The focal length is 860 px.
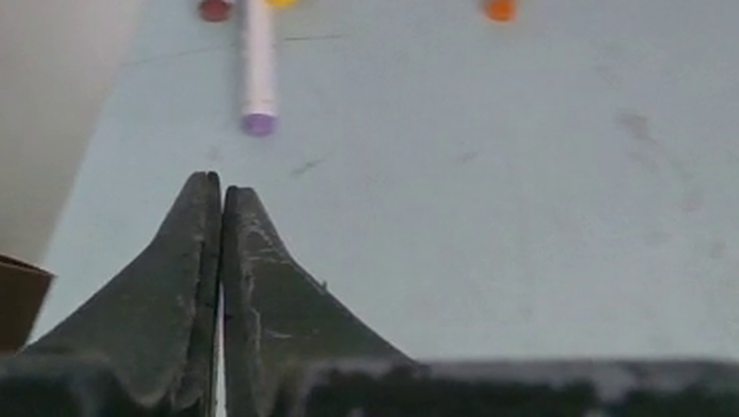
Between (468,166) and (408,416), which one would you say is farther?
(468,166)

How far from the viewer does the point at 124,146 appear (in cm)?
31.8

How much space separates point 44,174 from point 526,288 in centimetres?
21.6

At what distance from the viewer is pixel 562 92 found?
1.096 feet

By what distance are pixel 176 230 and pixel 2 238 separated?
0.036 meters

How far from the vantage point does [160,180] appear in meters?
0.318

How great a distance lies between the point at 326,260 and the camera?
320 millimetres

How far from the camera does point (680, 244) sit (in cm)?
33.1

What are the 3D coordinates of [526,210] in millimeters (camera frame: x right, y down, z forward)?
(55, 0, 328)

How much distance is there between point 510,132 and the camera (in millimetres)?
331

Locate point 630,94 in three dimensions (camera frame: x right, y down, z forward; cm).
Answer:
(9.5, -4.4, 33.6)

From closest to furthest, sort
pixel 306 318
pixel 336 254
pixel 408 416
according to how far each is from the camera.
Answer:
pixel 408 416, pixel 306 318, pixel 336 254

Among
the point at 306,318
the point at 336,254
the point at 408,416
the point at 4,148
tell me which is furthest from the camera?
the point at 336,254

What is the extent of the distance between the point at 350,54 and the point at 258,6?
0.040 metres

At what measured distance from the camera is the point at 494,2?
0.331 m

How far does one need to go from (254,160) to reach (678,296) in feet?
0.519

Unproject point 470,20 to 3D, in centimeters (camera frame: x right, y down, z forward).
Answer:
(3.8, -7.3, 33.4)

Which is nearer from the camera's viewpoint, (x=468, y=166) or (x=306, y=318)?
(x=306, y=318)

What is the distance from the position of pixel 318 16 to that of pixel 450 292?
0.114 meters

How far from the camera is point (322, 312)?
0.093 meters

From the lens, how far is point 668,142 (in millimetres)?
335
